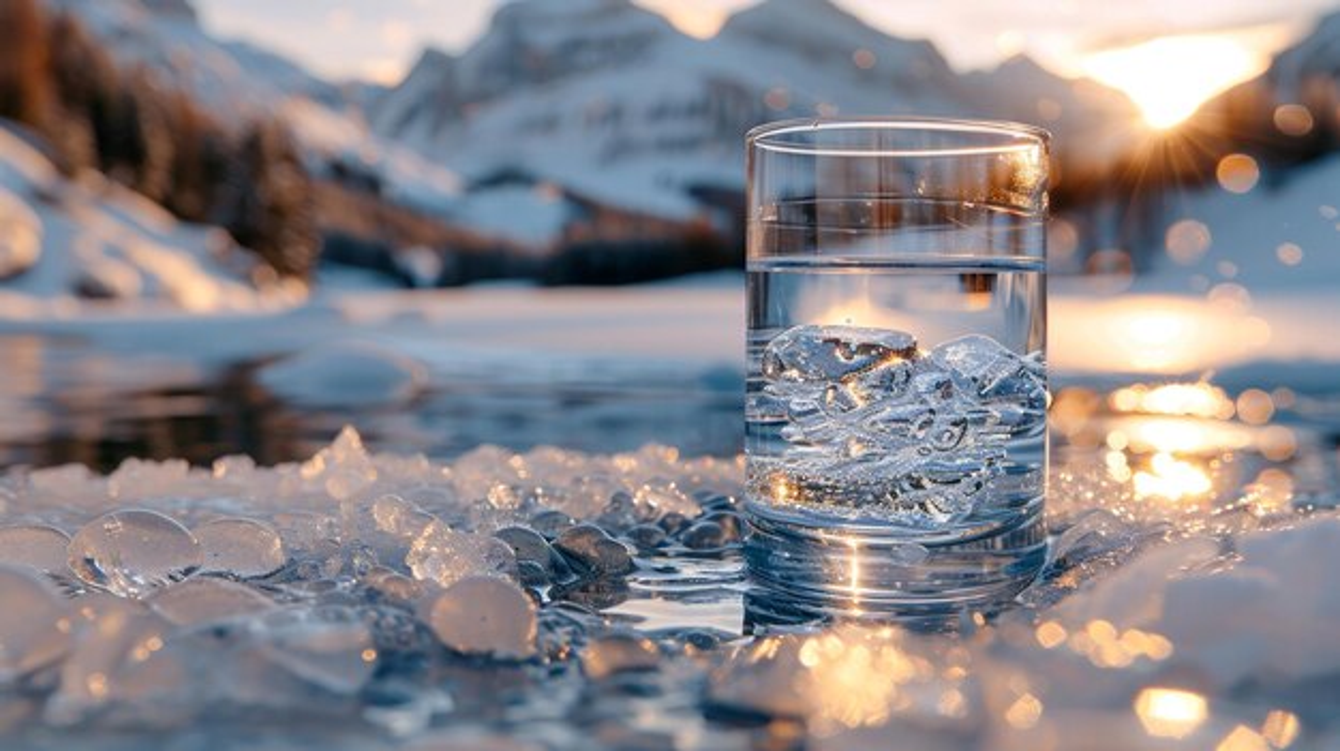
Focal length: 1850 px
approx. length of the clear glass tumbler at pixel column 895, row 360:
4.7 inches
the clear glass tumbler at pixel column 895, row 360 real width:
2.8 inches
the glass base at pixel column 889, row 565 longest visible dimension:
2.8 inches
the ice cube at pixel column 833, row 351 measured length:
1.5 inches
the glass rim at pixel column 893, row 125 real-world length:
3.0 inches
